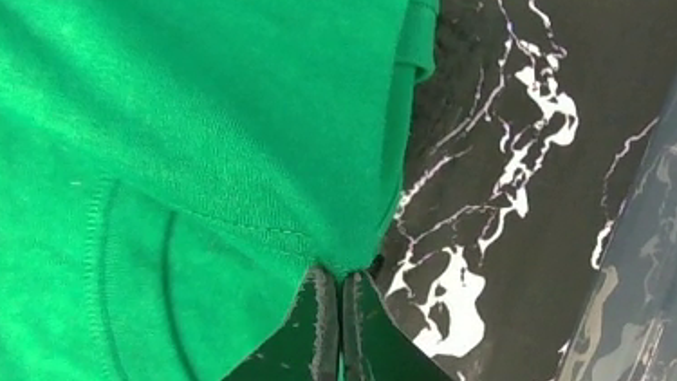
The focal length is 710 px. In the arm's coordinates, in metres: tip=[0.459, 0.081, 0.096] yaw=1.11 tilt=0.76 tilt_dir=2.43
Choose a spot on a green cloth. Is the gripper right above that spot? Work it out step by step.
Green cloth: pixel (98, 6)
Spot straight below the gripper: (302, 239)
Offset right in the image ~ -0.053 m
Offset up in the image ~ 0.065 m
Image right, in the arm's axes = (cos(yaw), sin(yaw)) = (cos(1.11), sin(1.11)) = (0.445, 0.896)
Image up, in the arm's axes = (-sin(yaw), cos(yaw)) = (-0.896, 0.445)
Move = offset right * image right + offset up * image up = -0.053 * (0.445, 0.896) + 0.065 * (-0.896, 0.445) = (-0.082, -0.019) m
Goal = tip + move = (0.459, 0.081) + (-0.082, -0.019) = (0.377, 0.062) m
Length of the move = sqrt((-0.082)**2 + (-0.019)**2) = 0.084 m
Lined up (within 0.02 m)? 0.084 >= 0.02, so no
